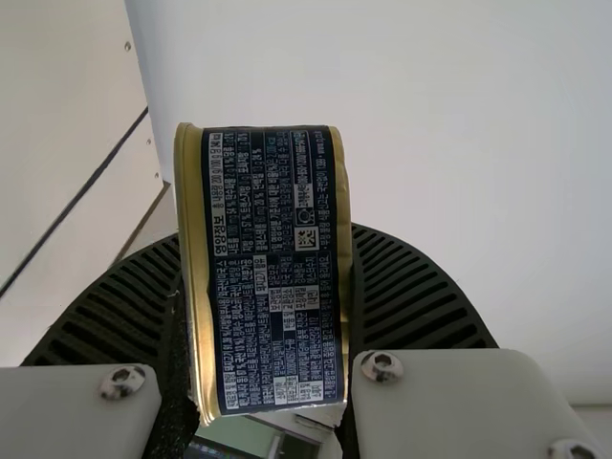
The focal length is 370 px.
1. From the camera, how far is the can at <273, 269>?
Approximately 4.1 inches
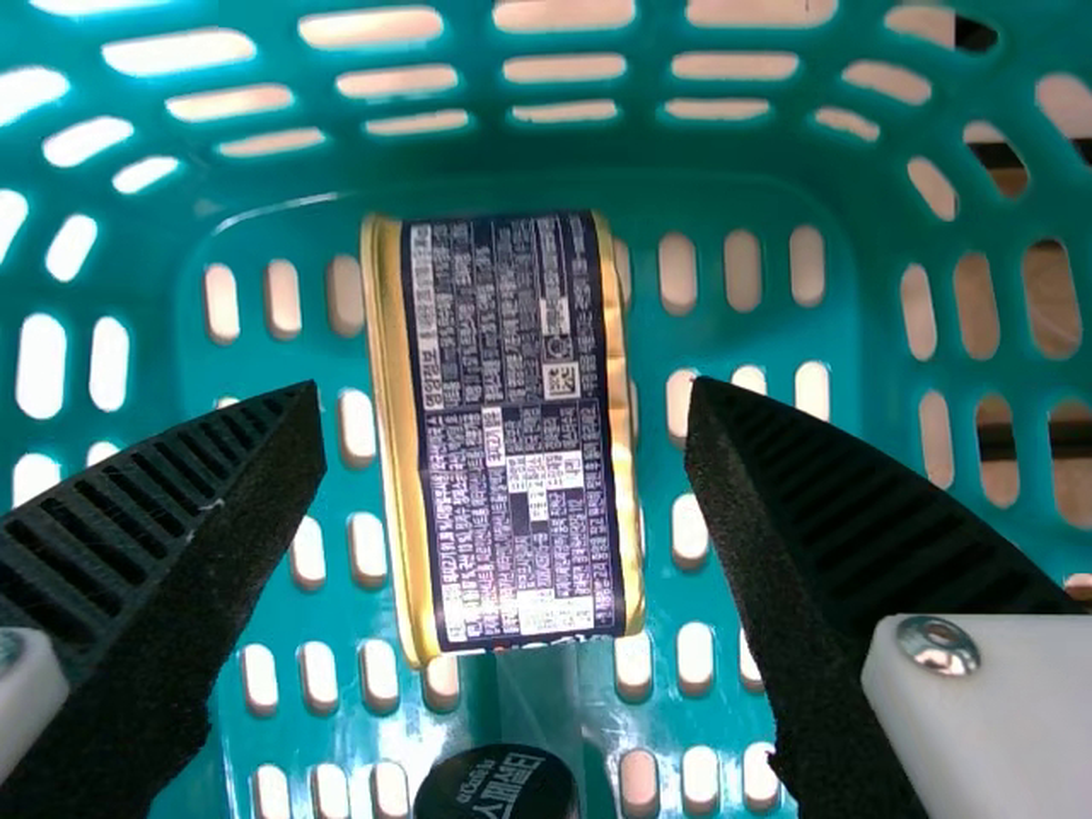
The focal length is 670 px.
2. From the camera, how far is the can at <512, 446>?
Approximately 5.6 inches
